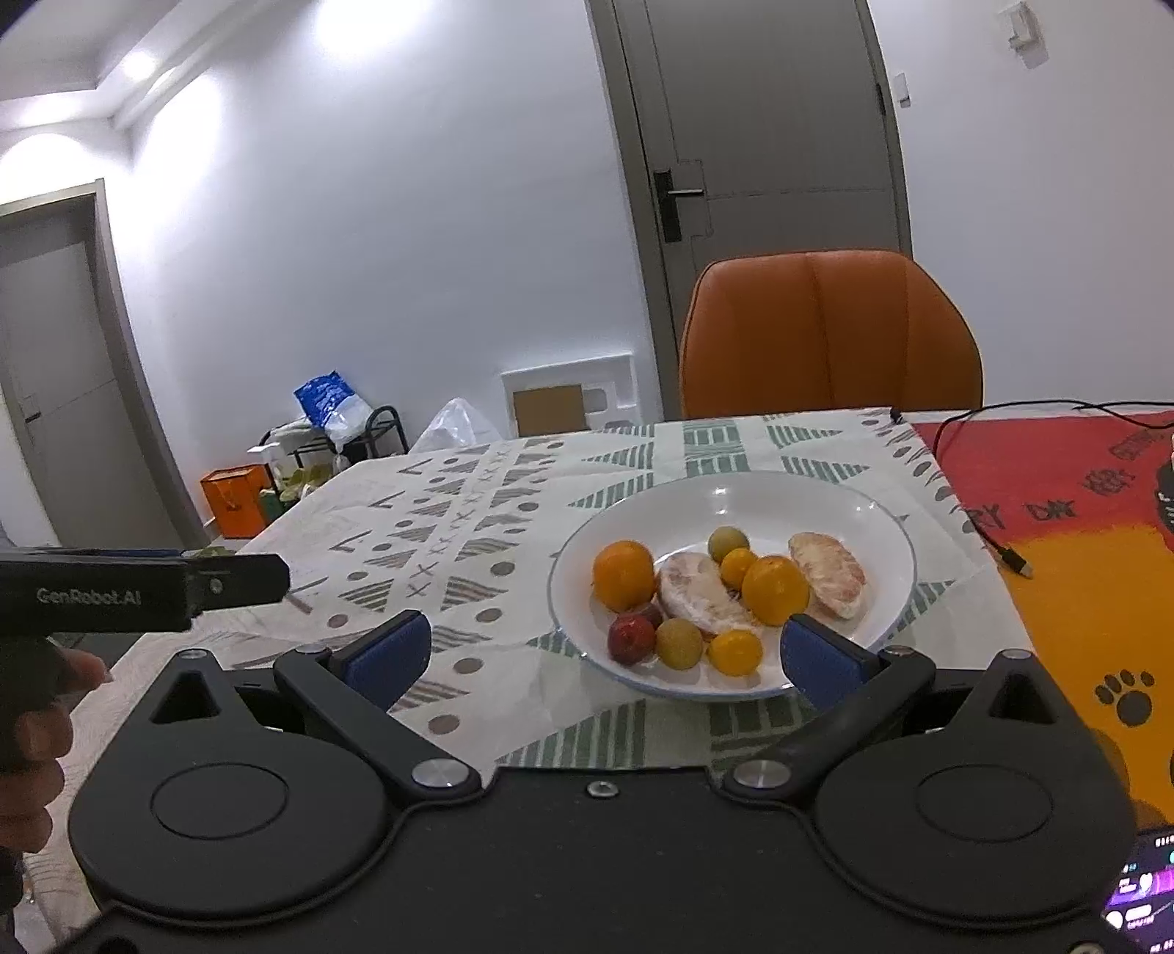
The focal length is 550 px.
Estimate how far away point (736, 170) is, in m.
1.451
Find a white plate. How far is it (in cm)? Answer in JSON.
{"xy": [670, 518], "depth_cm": 37.4}
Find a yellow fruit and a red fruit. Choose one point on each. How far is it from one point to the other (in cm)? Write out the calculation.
Yellow fruit: at (776, 591), depth ≈ 27.3 cm
Red fruit: at (629, 637), depth ≈ 26.4 cm
Gap across the image ≈ 8.0 cm
Depth gap = 27.3 - 26.4 = 0.9 cm
Total distance = sqrt(gap across the image^2 + depth gap^2) = sqrt(8.0^2 + 0.9^2) = 8.1 cm
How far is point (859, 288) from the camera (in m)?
0.746
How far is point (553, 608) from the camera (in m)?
0.283
